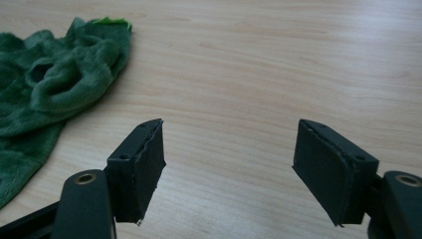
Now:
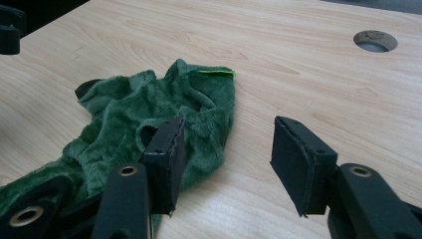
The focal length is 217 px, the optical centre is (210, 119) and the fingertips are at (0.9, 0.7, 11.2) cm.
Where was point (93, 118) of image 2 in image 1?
out of view
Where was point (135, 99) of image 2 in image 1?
[28, 51]
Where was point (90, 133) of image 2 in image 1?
out of view
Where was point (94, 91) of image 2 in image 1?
out of view
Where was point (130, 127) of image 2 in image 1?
[22, 74]
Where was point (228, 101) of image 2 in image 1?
[121, 40]
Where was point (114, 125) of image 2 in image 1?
[2, 71]
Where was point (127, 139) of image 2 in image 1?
[18, 82]
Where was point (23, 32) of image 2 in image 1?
out of view
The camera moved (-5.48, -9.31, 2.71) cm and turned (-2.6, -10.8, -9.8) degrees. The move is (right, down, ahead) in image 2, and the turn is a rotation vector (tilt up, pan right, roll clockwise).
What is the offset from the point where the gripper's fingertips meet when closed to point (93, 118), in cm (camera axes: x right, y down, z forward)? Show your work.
Same point in image 1: out of view, so can't triangulate
Estimated depth ≈ 23.4 cm
Right of the camera ≈ -12.8 cm
Down from the camera ≈ -0.1 cm
Offset = (right, down, depth) - fingertips = (-12.8, -0.1, 23.4) - (0.9, 0.7, 11.2) = (-13.7, -0.8, 12.2) cm
Between the fingers? no
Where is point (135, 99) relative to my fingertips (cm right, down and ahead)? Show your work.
Same point in image 1: (28, 51)
Lens distortion: small
Corrected for the turn = (28, 51) rotated by (2.6, 10.8, 9.8) degrees = (99, 25)
Shift in y = 25 - 99 = -74 px
Pixels from centre = 25 - 119 = -94 px
Depth = (focal length · move down - pixels from centre · move ahead) / shift = (217 · (-9.31) - (-94) · 2.71) / (-74) = (-2020.27 - (-254.74)) / (-74) = -1765.53 / (-74) = 23.9 cm
Right of the camera = (x - centre x) · depth / focal length = (135 - 210) · 23.9 / 217 = -8.3 cm
Down from the camera = (y - centre y) · depth / focal length = (99 - 119) · 23.9 / 217 = -2.2 cm
Offset = (right, down, depth) - fingertips = (-8.3, -2.2, 23.9) - (0.9, 0.7, 11.2) = (-9.2, -2.9, 12.7) cm
Between the fingers? no
